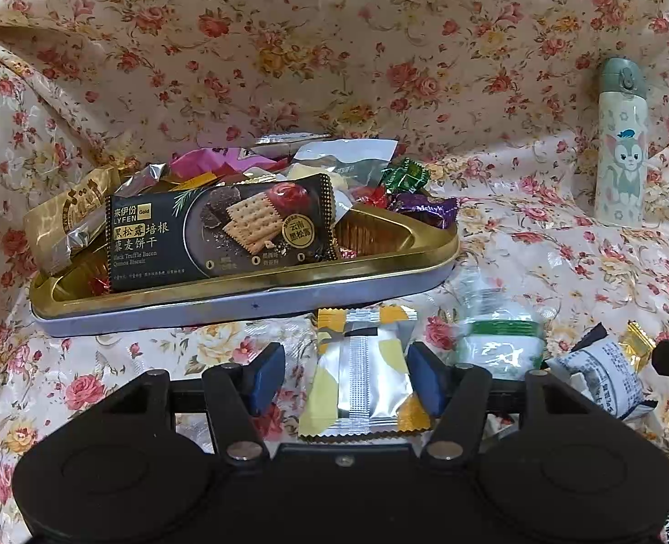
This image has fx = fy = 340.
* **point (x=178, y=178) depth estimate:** 10 inches
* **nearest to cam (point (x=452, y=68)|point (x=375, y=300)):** Point (x=375, y=300)
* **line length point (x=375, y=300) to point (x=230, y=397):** 5 inches
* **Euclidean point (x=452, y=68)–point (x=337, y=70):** 4 inches
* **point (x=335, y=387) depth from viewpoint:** 5 inches
